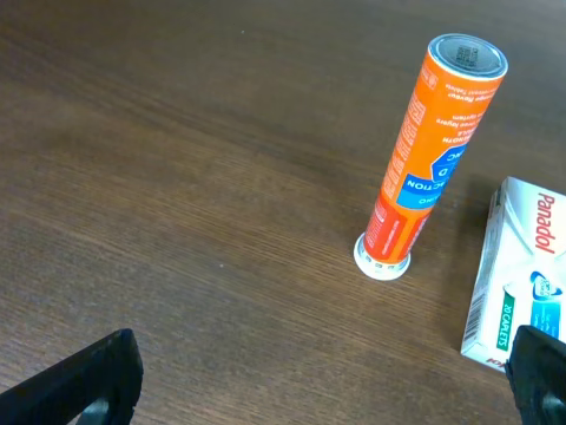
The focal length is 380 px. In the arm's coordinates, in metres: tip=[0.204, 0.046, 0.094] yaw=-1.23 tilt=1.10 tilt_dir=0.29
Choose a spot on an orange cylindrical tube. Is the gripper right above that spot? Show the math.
Orange cylindrical tube: at (465, 65)
Where the gripper would land: (302, 418)
Gap right in the image ~ 0.044 m
Gap up in the image ~ 0.088 m
Image right, in the arm's axes = (cos(yaw), sin(yaw)) = (cos(-1.23), sin(-1.23)) = (0.334, -0.942)
Image up, in the arm's axes = (-sin(yaw), cos(yaw)) = (0.942, 0.334)
Move = gap right * image right + gap up * image up = 0.044 * (0.334, -0.942) + 0.088 * (0.942, 0.334) = (0.098, -0.012) m
Target = tip + move = (0.204, 0.046) + (0.098, -0.012) = (0.302, 0.034) m
Length of the move = sqrt(0.098**2 + (-0.012)**2) = 0.099 m
Lined up (within 0.02 m)? 0.099 >= 0.02, so no
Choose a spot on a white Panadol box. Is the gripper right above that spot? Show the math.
White Panadol box: at (528, 293)
Where the gripper would land: (302, 418)
Gap right in the image ~ 0.116 m
Gap up in the image ~ 0.059 m
Image right, in the arm's axes = (cos(yaw), sin(yaw)) = (cos(-1.23), sin(-1.23)) = (0.334, -0.942)
Image up, in the arm's axes = (-sin(yaw), cos(yaw)) = (0.942, 0.334)
Move = gap right * image right + gap up * image up = 0.116 * (0.334, -0.942) + 0.059 * (0.942, 0.334) = (0.094, -0.090) m
Target = tip + move = (0.204, 0.046) + (0.094, -0.090) = (0.298, -0.044) m
Length of the move = sqrt(0.094**2 + (-0.090)**2) = 0.130 m
Lined up (within 0.02 m)? 0.130 >= 0.02, so no
